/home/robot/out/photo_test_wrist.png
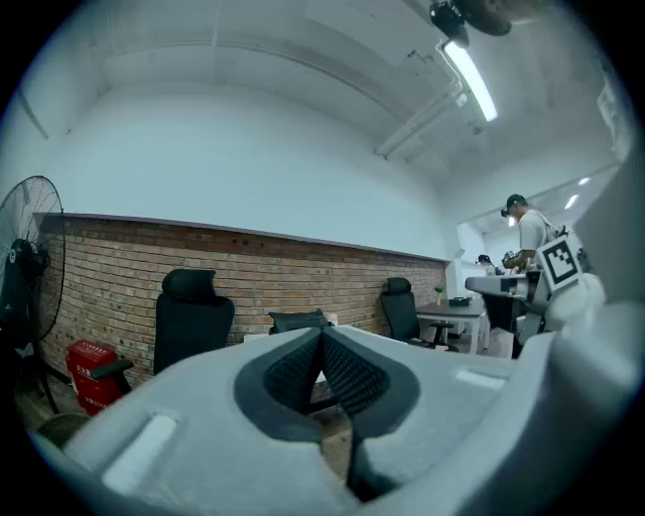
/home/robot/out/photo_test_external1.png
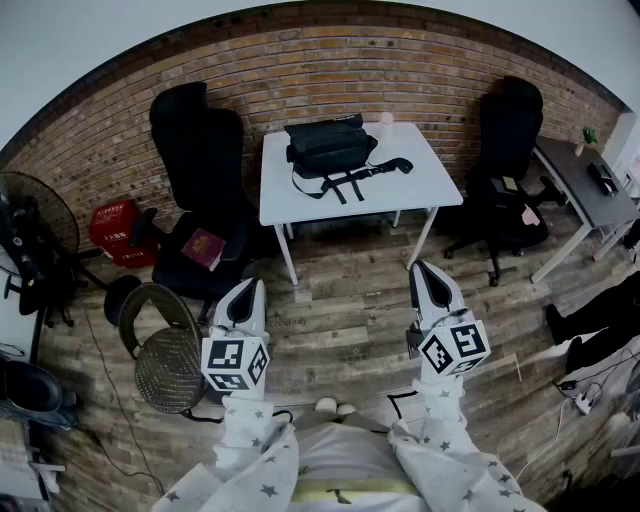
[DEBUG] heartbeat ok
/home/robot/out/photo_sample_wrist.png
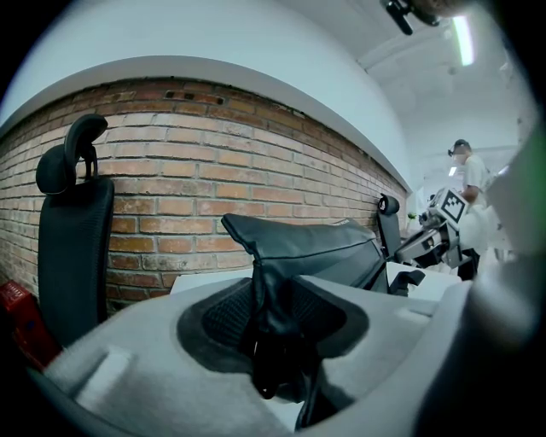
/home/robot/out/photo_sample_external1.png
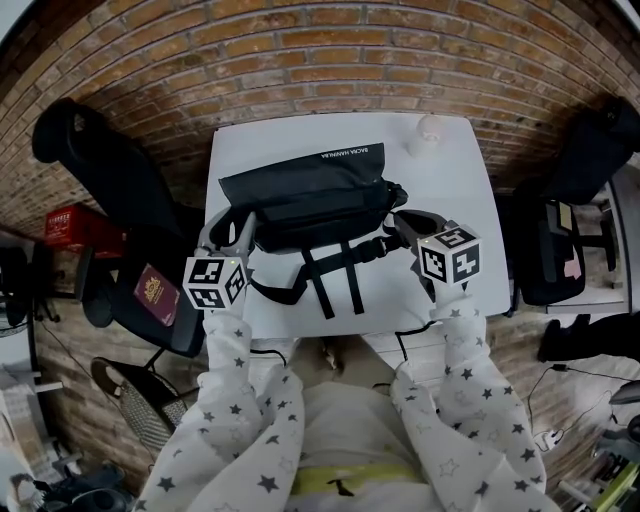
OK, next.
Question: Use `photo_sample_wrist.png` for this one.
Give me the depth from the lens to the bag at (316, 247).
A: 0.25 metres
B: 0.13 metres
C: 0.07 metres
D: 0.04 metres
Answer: B

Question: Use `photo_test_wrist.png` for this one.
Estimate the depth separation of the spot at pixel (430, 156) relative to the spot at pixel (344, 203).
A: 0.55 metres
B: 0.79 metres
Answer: B

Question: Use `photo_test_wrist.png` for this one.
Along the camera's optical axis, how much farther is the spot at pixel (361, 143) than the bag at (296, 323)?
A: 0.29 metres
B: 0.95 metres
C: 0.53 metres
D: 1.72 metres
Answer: B

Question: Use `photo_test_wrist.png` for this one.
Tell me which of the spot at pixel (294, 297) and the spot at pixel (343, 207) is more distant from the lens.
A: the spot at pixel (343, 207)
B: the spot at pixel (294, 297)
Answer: A

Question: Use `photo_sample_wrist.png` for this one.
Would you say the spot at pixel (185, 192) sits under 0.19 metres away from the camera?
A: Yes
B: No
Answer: B

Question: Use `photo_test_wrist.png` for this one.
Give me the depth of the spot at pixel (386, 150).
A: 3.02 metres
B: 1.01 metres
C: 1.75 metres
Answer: C

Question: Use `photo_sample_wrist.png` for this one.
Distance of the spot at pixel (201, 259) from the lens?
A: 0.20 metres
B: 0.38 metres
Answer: B

